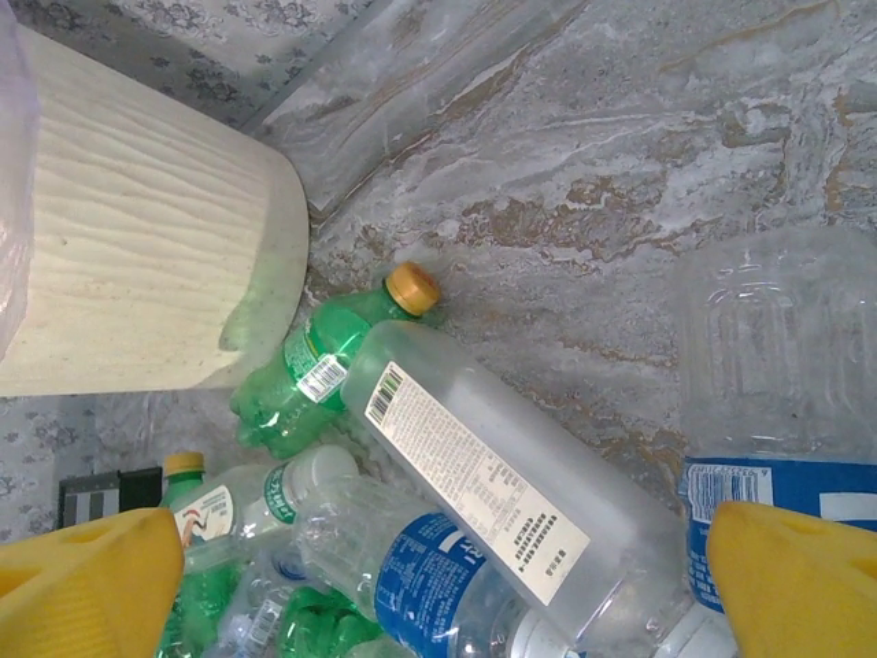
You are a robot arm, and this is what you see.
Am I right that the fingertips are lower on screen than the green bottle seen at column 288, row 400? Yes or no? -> Yes.
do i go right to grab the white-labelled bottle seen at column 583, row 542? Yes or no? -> yes
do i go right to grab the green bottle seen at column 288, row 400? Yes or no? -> no
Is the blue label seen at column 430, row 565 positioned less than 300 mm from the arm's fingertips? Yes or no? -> yes
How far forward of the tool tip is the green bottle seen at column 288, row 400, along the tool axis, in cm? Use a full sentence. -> The remaining forward travel before the fingers are even with the green bottle seen at column 288, row 400 is 20.7 cm.
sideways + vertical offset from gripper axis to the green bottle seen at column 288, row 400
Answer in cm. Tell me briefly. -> Go 9.3 cm left and 10.7 cm down.
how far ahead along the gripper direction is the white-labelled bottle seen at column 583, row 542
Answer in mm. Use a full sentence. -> To be level with the white-labelled bottle seen at column 583, row 542, the gripper must still advance 72 mm.
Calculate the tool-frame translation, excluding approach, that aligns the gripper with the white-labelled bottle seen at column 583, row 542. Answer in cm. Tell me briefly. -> The gripper should go 5.1 cm right and 8.0 cm down.
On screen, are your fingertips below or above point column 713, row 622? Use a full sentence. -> In the image, the fingertips are above point column 713, row 622.
